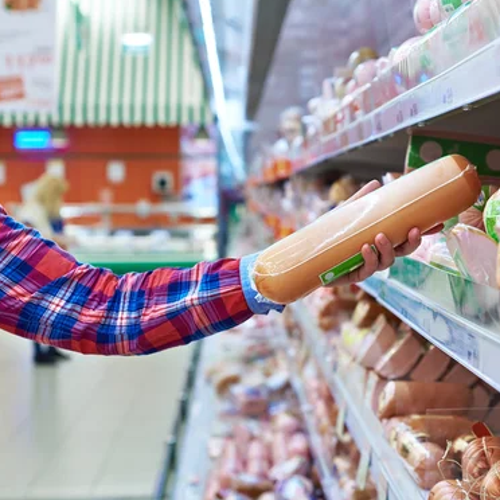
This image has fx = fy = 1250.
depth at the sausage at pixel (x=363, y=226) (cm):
141
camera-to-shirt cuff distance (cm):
160
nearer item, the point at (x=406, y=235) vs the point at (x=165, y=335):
point at (x=406, y=235)
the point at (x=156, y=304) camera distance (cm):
166
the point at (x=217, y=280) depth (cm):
163
